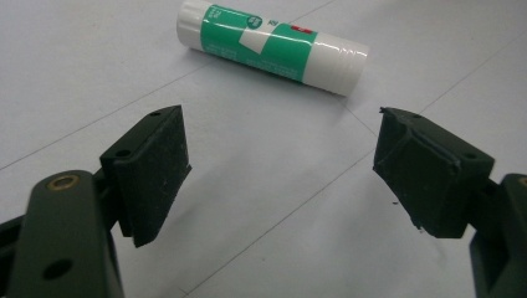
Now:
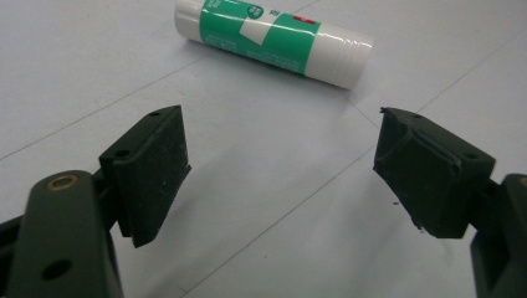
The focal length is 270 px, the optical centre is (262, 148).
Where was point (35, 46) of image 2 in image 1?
[43, 55]
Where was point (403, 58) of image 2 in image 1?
[399, 66]
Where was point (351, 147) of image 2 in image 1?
[347, 152]
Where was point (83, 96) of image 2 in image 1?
[89, 103]
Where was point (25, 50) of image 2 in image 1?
[33, 59]
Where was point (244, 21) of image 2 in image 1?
[243, 31]
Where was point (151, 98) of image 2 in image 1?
[153, 105]
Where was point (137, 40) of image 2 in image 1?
[140, 49]
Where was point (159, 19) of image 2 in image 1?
[162, 28]
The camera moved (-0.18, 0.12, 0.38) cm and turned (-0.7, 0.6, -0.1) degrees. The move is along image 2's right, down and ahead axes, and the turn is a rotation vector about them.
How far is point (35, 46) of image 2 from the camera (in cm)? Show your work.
Match in image 1: (43, 55)
Lens distortion: small
Corrected for the turn = (43, 55) rotated by (0.7, -0.6, 0.1) degrees = (37, 50)
Parallax in y = 50 - 46 = 4 px, too small to triangulate
Estimated depth ≈ 14.4 cm
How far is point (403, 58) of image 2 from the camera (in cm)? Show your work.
Match in image 1: (399, 66)
Lens distortion: small
Corrected for the turn = (399, 66) rotated by (0.7, -0.6, 0.1) degrees = (396, 63)
Parallax in x = 396 - 403 = -7 px, too small to triangulate
Estimated depth ≈ 14.8 cm
